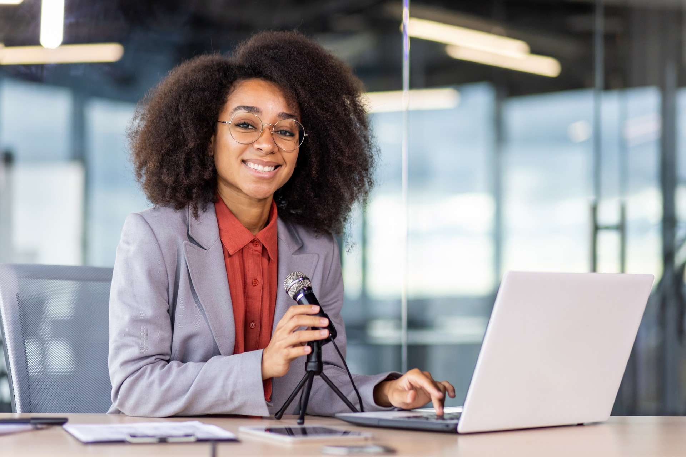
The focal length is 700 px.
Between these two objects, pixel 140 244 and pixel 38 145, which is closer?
pixel 140 244

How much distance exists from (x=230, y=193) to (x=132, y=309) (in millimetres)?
530

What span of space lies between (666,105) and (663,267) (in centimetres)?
94

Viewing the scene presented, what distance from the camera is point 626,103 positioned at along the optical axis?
13.3 feet

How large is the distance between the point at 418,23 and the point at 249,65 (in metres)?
2.47

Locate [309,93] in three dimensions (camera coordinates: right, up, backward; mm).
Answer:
(-96, 389, -2010)

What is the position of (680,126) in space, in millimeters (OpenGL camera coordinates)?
(1927, 581, -3977)

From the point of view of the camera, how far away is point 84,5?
12.5 feet

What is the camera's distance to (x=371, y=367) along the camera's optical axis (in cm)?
420

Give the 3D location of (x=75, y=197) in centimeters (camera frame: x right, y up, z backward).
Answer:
(-144, 16, -374)

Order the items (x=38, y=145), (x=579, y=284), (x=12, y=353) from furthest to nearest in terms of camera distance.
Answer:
1. (x=38, y=145)
2. (x=12, y=353)
3. (x=579, y=284)

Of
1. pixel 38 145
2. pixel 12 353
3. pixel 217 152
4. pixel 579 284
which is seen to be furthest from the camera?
pixel 38 145

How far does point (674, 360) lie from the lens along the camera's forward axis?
13.0 feet

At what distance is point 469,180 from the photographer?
165 inches

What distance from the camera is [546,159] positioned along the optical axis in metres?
4.13

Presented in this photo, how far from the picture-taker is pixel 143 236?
1.61 metres

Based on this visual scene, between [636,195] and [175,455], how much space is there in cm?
367

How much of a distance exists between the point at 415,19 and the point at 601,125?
127 centimetres

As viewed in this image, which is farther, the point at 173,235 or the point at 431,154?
the point at 431,154

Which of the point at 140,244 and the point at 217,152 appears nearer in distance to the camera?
the point at 140,244

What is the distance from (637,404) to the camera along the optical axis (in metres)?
4.01

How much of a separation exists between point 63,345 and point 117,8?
2688 mm

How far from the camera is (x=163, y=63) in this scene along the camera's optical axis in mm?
3885
